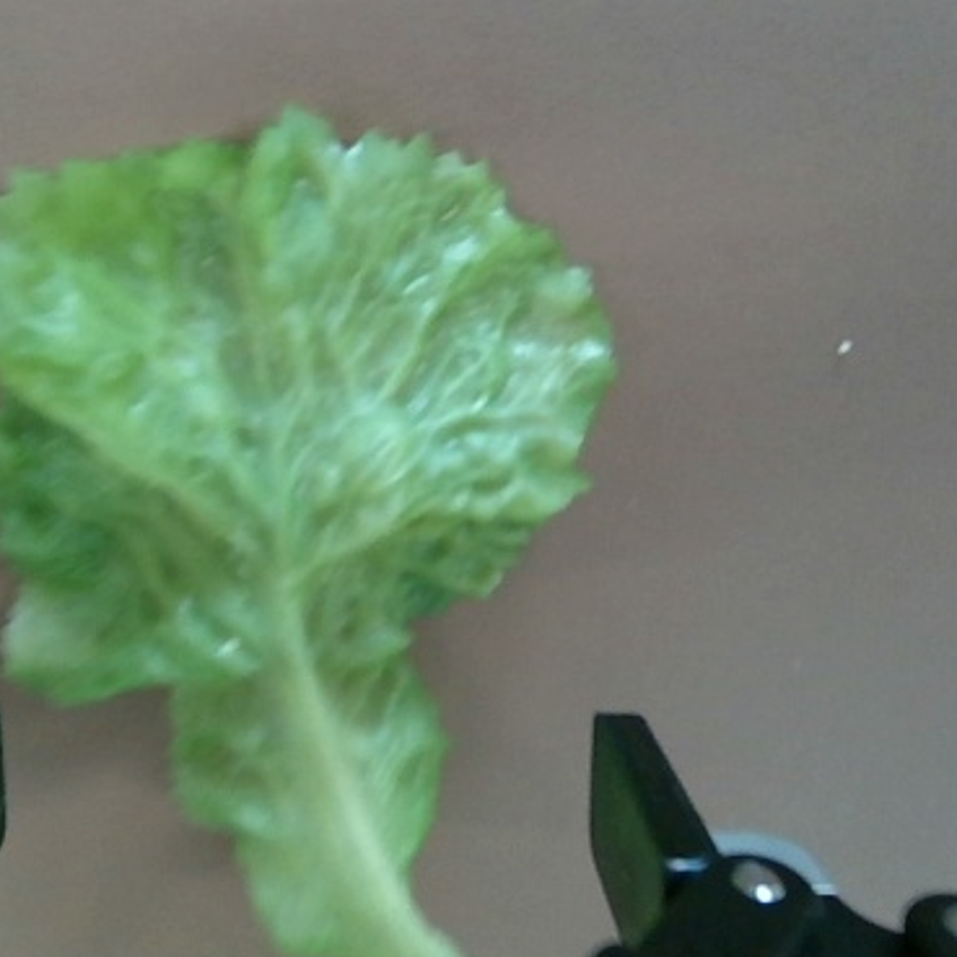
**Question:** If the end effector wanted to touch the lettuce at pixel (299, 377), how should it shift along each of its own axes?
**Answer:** Left: 1 mm / up: 57 mm / forward: 14 mm.

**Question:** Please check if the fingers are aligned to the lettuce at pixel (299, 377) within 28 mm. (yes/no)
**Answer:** No.

